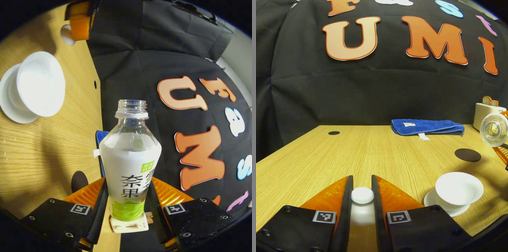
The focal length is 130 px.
Where along the depth axis is the folded blue towel @ (427, 127), counting from the camera?
Options: 27.8cm | 59.3cm | 126.4cm
Answer:
59.3cm
Where along the depth axis is the white teacup lid @ (362, 196), counting from the camera?
Options: 17.3cm | 9.9cm
Answer:
9.9cm
Where along the depth axis is the point at (419, 185), counting from the camera?
Options: 50.9cm | 10.8cm | 5.0cm | 23.4cm
Answer:
23.4cm
Where along the depth axis is the dark round coaster @ (467, 154), counting from the camera?
Options: 15.4cm | 23.1cm | 10.2cm | 34.9cm
Answer:
34.9cm
